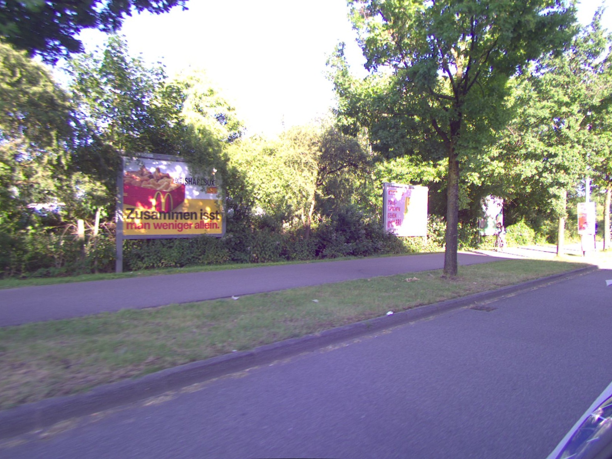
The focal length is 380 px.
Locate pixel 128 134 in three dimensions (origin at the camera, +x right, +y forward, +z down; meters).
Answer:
(-5.25, 11.10, -2.71)

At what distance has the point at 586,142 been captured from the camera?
1533cm

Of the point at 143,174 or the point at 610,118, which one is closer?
the point at 143,174

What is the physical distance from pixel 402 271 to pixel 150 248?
832 centimetres

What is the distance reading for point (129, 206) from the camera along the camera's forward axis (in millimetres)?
12492

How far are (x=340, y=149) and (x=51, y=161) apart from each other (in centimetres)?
971

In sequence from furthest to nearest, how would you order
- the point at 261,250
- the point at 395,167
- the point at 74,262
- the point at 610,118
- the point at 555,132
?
the point at 395,167 → the point at 555,132 → the point at 610,118 → the point at 261,250 → the point at 74,262

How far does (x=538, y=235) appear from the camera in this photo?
30.3 metres

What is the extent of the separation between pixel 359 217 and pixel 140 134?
11.4 metres

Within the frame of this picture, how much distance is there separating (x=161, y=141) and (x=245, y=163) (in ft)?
12.8

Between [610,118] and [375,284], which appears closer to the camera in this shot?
[375,284]

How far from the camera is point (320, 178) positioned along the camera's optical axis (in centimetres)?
1633

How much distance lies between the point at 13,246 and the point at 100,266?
10.1ft

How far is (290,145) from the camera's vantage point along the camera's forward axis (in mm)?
15658

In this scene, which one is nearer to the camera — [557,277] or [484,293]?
[484,293]

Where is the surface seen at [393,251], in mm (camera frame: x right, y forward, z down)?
(4191, 18364, 1003)

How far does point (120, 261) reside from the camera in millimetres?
12357

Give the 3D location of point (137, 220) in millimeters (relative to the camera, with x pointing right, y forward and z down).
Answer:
(-5707, 12679, -280)

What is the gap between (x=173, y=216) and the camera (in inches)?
526

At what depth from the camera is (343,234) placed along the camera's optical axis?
17.7 metres

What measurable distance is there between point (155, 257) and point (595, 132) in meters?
17.0

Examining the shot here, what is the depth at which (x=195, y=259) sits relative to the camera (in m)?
13.5

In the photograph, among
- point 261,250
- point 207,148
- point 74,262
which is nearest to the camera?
point 74,262
